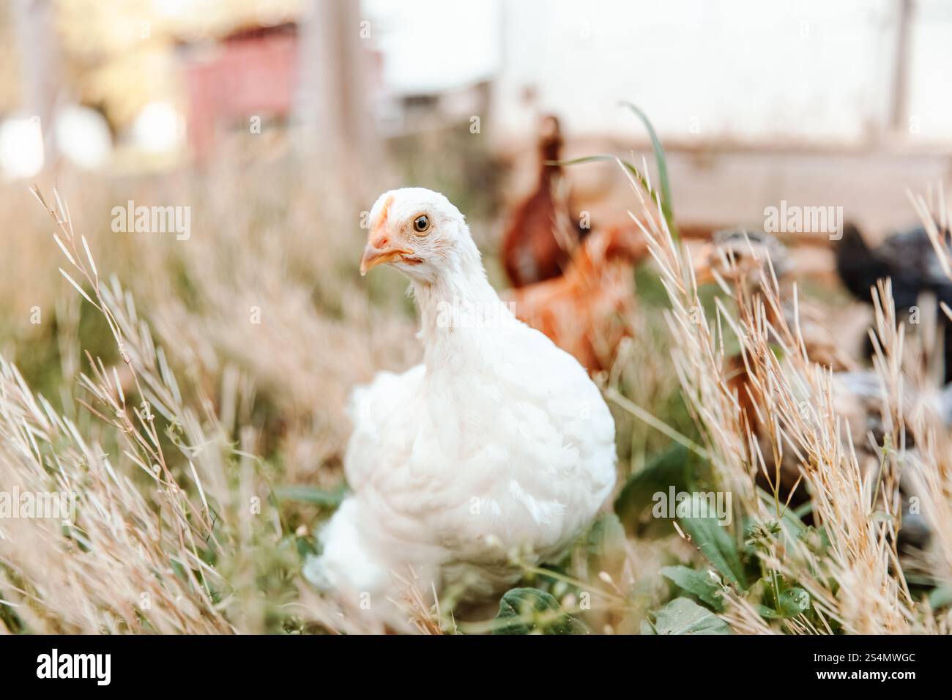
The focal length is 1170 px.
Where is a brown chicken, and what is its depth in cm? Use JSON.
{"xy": [543, 220], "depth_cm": 108.6}
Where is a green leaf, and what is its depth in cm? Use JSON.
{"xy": [534, 614], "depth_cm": 66.6}
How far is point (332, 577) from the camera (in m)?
0.73
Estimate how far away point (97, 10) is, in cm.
153.3
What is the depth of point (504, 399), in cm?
66.7
